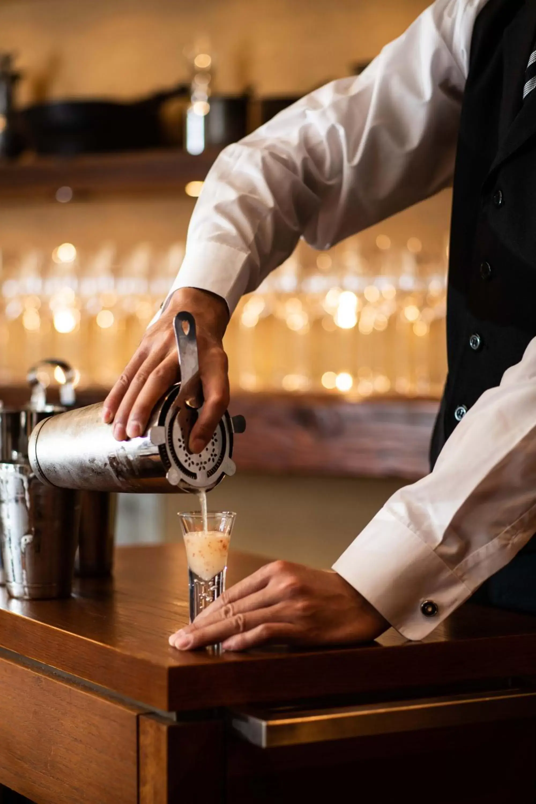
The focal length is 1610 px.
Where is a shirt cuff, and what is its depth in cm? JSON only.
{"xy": [402, 577], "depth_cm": 142.1}
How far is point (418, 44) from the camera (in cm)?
186.4
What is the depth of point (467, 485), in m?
1.431
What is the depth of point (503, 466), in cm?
143.4
